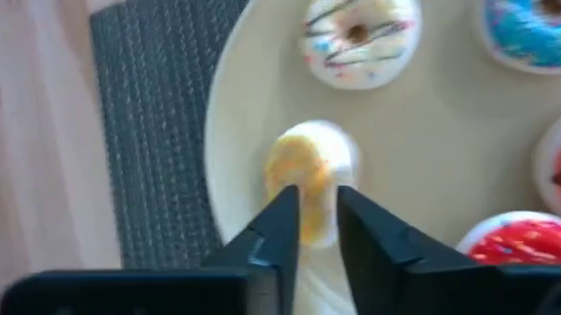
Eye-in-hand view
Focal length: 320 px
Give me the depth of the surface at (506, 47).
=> 112 millimeters
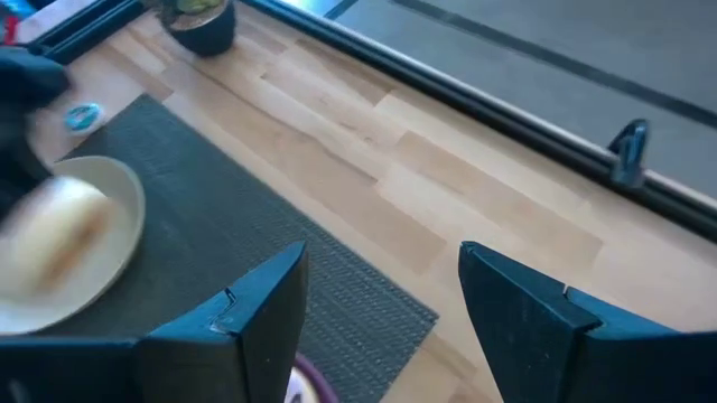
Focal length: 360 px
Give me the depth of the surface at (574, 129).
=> 1396 millimeters
